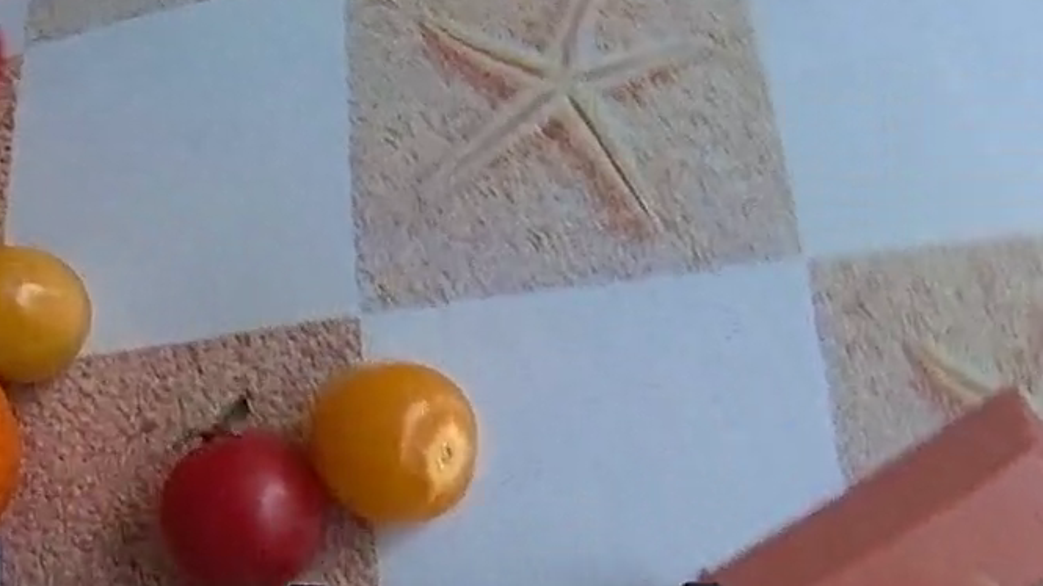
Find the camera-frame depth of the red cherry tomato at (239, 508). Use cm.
I'd say 11.8 cm.
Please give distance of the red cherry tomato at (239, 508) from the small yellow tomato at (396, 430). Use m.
Estimated: 0.022 m.
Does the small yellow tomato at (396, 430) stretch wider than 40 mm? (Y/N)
N
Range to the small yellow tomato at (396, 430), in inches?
Around 4.7 in.
